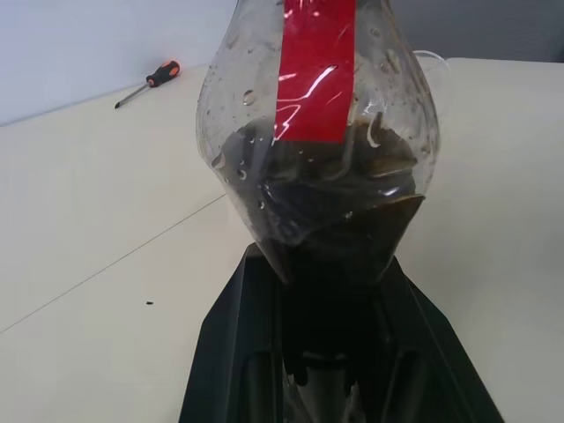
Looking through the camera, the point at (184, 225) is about 0.240 m away.
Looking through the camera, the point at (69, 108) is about 0.500 m away.
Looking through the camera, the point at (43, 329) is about 0.175 m away.
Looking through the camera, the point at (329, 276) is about 0.062 m away.
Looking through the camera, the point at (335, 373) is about 0.069 m away.
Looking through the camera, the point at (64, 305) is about 0.187 m away.
